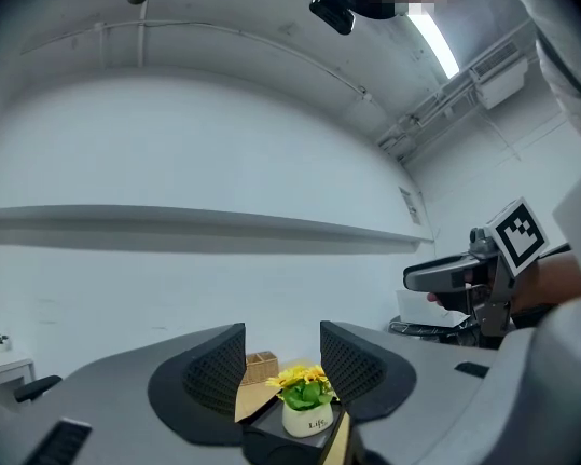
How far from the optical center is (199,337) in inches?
2.68

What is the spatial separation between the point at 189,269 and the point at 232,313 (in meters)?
0.29

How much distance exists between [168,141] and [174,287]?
756 mm

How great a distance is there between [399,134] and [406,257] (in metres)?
1.93

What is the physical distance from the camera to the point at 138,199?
526 millimetres

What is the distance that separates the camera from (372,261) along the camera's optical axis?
1.33 m

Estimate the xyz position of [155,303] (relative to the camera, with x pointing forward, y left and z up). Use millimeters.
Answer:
(545, 589, -306)

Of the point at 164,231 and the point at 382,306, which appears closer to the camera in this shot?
the point at 164,231

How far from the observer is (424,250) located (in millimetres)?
1956

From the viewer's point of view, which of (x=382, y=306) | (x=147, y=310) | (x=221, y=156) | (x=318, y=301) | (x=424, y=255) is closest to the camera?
(x=147, y=310)

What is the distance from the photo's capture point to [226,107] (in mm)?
1004

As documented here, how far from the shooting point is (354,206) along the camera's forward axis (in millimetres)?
1215

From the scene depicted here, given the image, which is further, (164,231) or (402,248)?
(402,248)

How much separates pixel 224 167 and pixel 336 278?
0.97 meters

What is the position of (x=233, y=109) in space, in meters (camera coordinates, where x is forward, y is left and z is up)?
(1.026, 0.419, 0.930)

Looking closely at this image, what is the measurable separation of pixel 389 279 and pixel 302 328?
1038 millimetres

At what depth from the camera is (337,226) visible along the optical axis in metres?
1.06

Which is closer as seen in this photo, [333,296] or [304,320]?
[304,320]

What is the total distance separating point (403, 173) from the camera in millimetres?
2484

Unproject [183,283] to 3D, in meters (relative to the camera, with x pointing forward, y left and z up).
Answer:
(0.637, 0.486, -0.228)

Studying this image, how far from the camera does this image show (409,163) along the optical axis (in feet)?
8.59

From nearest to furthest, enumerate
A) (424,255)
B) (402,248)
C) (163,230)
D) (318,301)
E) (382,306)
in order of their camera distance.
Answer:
(163,230), (318,301), (382,306), (402,248), (424,255)

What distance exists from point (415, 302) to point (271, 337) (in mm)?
960
